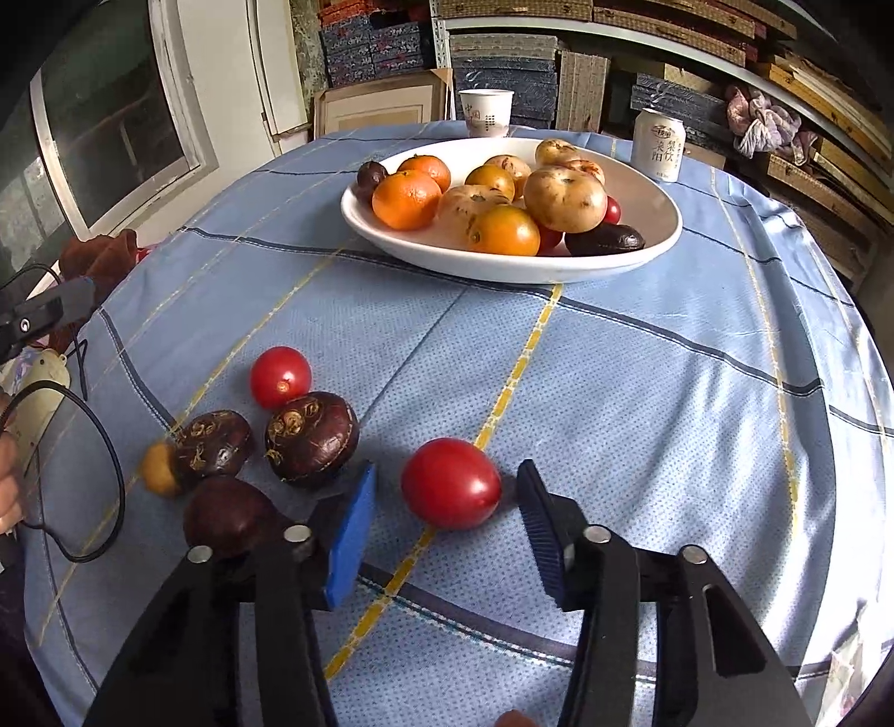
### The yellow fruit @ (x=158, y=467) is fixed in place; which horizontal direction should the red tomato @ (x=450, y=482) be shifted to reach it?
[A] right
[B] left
B

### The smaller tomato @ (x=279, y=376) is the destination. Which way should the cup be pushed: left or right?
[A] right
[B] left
B

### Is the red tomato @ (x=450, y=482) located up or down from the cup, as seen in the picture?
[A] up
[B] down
B

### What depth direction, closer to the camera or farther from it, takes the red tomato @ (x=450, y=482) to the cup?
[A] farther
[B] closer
A

